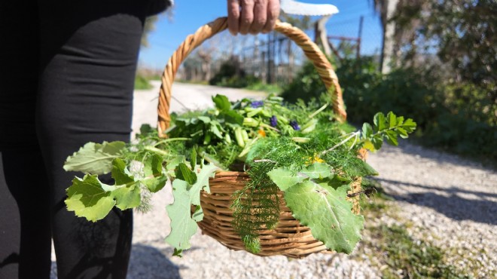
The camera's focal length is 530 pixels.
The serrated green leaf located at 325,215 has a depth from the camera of sixty-five centimetres.
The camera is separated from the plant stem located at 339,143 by seventy-seven centimetres.
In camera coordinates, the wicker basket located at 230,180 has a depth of seventy-two centimetres.
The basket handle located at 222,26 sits eighty-seven centimetres from the camera.
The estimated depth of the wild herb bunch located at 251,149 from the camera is seventy-nine centimetres.
